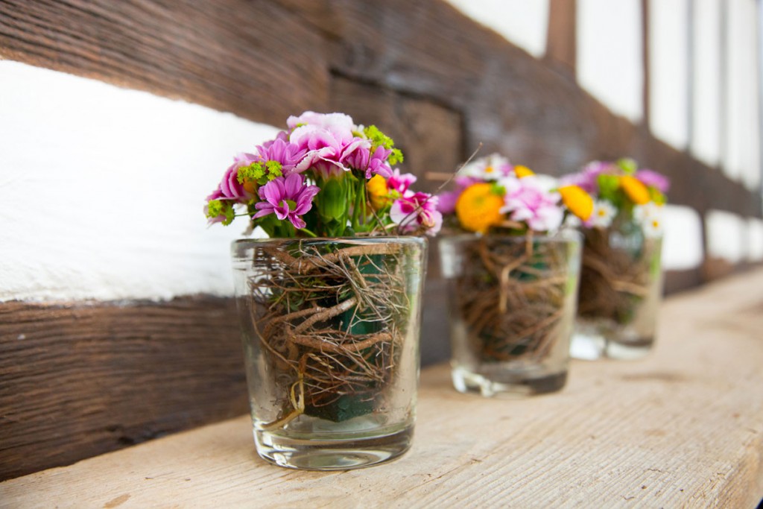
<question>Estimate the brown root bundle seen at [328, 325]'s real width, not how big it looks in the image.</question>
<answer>0.060 m.</answer>
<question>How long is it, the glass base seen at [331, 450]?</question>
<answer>0.063 m.</answer>
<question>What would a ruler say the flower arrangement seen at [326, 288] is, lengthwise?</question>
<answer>0.143 m.</answer>
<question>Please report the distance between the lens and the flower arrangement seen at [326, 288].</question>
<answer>0.387 m.</answer>
